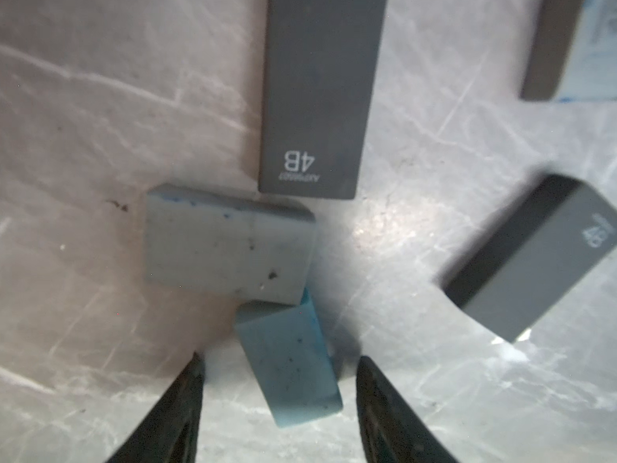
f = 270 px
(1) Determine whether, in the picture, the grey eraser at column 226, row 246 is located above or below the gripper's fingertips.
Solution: In the picture, the grey eraser at column 226, row 246 is above the gripper's fingertips.
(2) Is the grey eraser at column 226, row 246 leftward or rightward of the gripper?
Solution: Left, that's it.
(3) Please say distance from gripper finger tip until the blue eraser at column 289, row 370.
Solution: I'd put it at 1.1 cm.
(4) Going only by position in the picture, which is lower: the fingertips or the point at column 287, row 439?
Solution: In the picture, the point at column 287, row 439 appears lower than the fingertips.
